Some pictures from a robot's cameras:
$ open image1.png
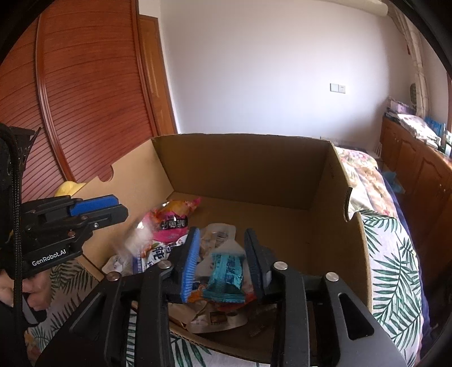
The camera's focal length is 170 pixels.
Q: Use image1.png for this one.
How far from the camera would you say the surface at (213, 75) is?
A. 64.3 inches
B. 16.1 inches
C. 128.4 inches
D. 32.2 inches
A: A
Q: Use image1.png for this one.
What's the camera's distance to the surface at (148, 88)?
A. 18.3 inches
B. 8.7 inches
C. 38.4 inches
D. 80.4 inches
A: C
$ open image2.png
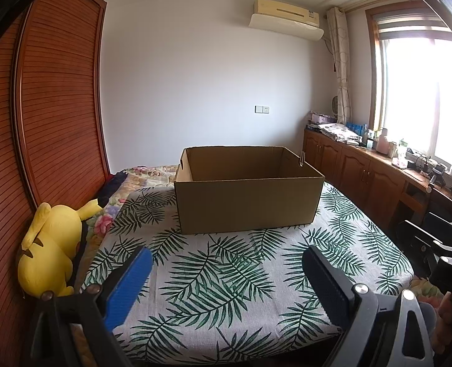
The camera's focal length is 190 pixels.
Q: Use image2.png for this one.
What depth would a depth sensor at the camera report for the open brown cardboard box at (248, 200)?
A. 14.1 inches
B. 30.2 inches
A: A
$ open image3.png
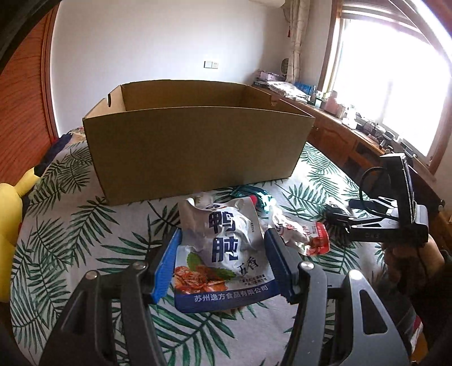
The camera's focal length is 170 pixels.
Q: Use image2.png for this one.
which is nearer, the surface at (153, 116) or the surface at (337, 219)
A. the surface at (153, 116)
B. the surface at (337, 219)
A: B
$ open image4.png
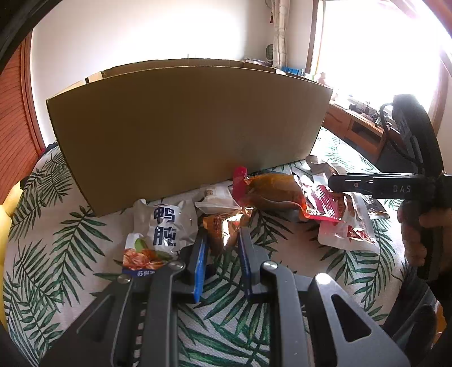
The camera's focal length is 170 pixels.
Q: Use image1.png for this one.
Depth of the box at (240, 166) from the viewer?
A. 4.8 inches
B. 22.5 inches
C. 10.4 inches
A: C
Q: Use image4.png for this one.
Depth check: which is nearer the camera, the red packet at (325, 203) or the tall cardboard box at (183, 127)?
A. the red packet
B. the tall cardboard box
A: B
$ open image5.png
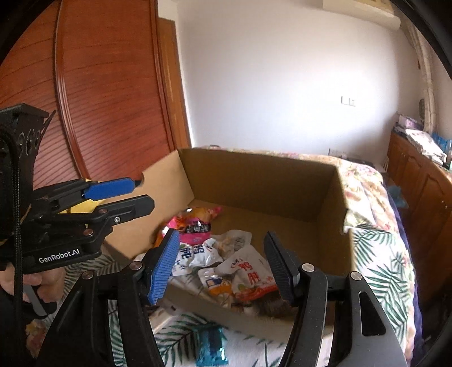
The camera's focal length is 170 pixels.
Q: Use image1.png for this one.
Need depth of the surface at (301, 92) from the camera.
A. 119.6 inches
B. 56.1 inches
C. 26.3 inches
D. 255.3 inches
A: B
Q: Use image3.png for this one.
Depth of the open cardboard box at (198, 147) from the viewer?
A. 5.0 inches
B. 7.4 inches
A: B
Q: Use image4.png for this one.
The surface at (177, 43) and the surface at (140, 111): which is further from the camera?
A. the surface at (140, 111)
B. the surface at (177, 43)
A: B
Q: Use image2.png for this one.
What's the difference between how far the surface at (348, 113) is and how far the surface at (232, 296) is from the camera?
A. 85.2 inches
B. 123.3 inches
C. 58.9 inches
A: C
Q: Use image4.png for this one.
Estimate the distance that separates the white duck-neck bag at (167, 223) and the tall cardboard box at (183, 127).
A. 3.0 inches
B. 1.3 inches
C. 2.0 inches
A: A
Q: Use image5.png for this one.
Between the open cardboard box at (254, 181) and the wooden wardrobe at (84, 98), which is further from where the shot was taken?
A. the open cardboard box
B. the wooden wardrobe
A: B
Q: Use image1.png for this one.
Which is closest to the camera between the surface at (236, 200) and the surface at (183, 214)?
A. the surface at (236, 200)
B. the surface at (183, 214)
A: B
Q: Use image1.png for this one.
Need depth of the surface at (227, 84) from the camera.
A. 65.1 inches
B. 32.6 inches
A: A
